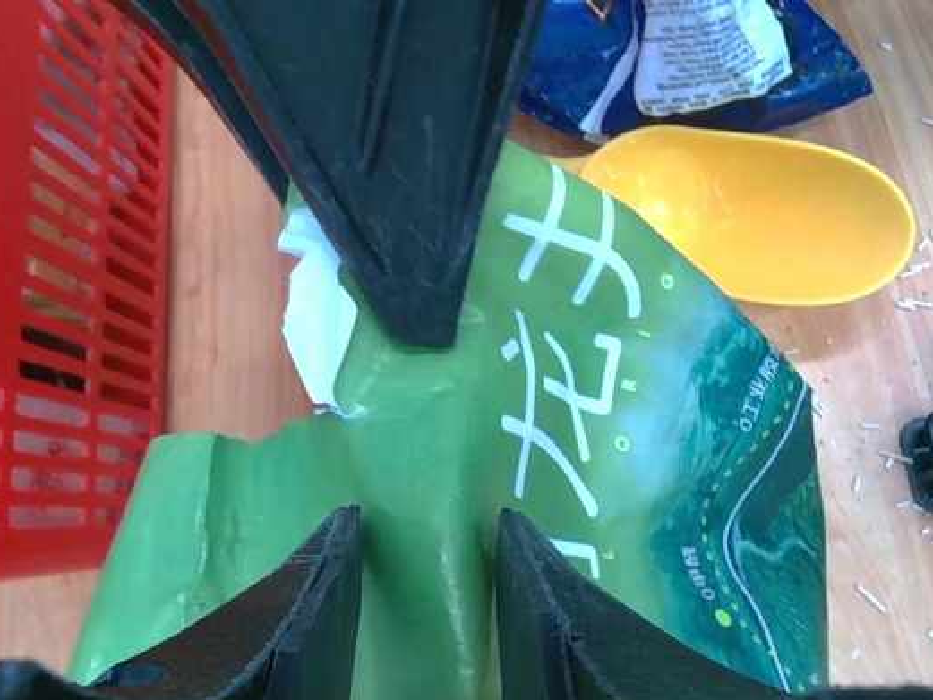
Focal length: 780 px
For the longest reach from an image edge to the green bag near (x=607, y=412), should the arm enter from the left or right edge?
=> left
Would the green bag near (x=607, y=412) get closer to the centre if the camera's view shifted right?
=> yes
